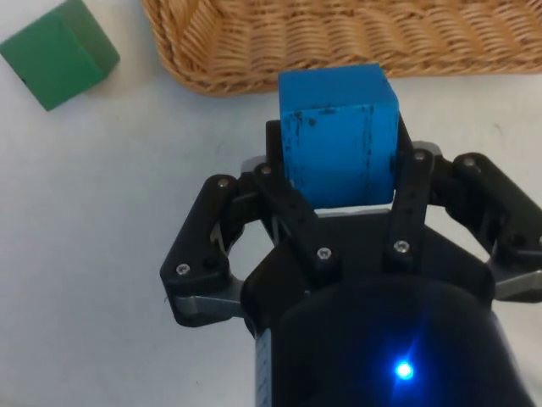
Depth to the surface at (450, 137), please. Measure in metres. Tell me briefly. Maybe 0.424 m.
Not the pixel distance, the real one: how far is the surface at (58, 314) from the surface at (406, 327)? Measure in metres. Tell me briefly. Around 0.476 m.
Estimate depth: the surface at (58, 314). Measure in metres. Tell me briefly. That's 0.514 m.
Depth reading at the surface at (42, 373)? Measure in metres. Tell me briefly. Roughly 0.559 m from the viewpoint.
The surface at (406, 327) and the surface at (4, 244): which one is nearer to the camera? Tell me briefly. The surface at (406, 327) is closest.
